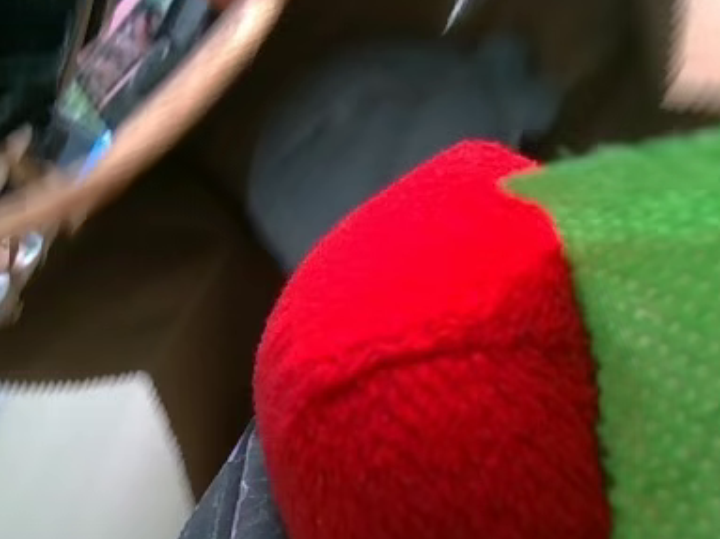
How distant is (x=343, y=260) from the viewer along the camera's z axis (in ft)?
0.207

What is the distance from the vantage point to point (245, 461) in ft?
0.239

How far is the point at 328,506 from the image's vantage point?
2.21 inches

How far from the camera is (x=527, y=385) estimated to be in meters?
0.054

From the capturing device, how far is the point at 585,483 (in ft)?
0.178

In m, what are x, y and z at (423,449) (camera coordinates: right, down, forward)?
(0.005, 0.013, 0.052)

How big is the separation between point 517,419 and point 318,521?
0.018 m

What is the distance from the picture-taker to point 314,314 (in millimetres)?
60

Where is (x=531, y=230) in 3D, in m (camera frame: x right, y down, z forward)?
(0.013, -0.003, 0.059)

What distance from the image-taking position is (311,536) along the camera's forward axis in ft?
0.190

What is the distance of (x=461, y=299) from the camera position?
55 millimetres

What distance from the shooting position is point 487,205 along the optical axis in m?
0.061

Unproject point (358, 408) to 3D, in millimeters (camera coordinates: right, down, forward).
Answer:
(0, 10, 54)
